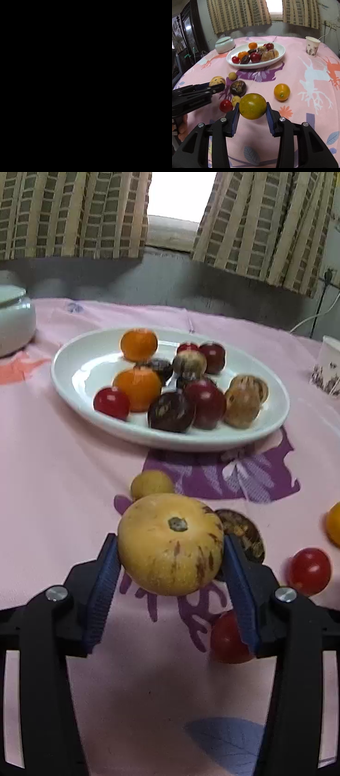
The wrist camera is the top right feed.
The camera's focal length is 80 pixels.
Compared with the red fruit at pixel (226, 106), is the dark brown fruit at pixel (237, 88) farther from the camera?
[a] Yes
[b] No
[a]
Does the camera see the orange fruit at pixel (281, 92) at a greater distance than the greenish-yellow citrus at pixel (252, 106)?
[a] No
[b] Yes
[b]
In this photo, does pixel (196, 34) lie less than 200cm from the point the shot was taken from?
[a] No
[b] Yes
[b]
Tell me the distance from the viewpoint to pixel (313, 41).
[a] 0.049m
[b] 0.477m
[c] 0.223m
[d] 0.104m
[c]
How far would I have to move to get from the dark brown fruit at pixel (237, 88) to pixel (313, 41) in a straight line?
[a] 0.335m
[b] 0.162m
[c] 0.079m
[a]
